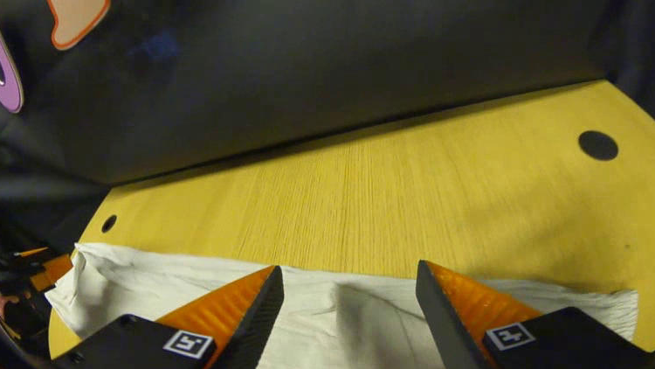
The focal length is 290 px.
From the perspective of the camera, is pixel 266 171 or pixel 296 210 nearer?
pixel 296 210

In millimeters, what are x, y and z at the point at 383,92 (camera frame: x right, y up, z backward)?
(70, 130, -332)

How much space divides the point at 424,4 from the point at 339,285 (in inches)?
13.31

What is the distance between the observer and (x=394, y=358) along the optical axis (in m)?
0.17

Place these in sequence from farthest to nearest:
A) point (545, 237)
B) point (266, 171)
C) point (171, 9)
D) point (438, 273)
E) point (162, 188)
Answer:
1. point (162, 188)
2. point (266, 171)
3. point (171, 9)
4. point (545, 237)
5. point (438, 273)

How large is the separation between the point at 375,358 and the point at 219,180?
0.36 m

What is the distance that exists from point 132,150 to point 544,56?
0.68 metres

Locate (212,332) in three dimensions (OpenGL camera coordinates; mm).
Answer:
(-43, -64, -87)

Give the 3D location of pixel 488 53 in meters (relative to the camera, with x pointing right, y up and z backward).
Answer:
(0.200, 0.179, -0.275)

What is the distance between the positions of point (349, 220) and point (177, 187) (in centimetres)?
34.2

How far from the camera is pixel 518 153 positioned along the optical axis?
26.6cm

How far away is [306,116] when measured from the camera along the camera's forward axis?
36.7 centimetres

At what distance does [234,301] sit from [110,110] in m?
0.43

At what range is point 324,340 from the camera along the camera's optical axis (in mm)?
202

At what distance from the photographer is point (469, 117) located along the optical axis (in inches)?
13.25

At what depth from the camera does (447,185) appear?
10.91 inches

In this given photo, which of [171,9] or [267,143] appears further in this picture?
[267,143]

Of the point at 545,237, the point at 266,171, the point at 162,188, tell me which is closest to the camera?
the point at 545,237

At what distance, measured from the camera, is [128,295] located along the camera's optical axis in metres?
0.30

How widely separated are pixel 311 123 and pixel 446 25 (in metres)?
0.23

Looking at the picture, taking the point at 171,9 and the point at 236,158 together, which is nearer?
the point at 171,9

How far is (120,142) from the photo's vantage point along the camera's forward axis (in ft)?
1.31

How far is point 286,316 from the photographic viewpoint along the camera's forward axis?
0.23 metres
